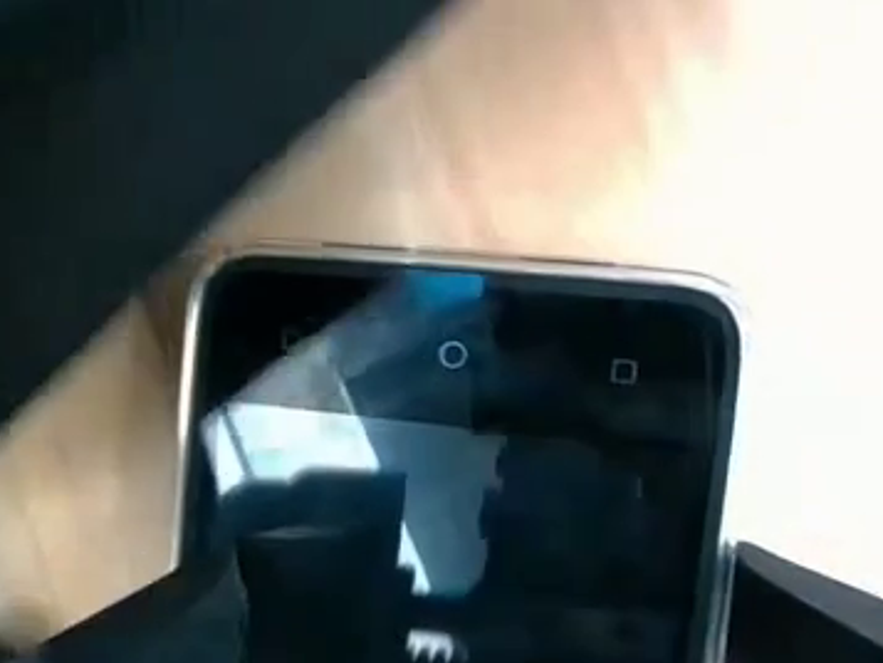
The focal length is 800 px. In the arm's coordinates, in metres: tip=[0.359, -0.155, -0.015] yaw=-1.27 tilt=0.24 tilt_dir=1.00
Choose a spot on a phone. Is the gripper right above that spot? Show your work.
Phone: at (456, 535)
Going straight down, the gripper lands at: (485, 584)
Offset right in the picture: about -0.004 m
Offset up in the picture: about 0.008 m
Picture right, in the arm's axes = (cos(yaw), sin(yaw)) = (cos(-1.27), sin(-1.27)) = (0.296, -0.955)
Picture up, in the arm's axes = (-sin(yaw), cos(yaw)) = (0.955, 0.296)
Move = offset right * picture right + offset up * picture up = -0.004 * (0.296, -0.955) + 0.008 * (0.955, 0.296) = (0.006, 0.006) m
Goal = tip + move = (0.359, -0.155) + (0.006, 0.006) = (0.365, -0.149) m
Length of the move = sqrt(0.006^2 + 0.006^2) = 0.008 m
Lined up (within 0.02 m)? 0.008 < 0.02, so yes
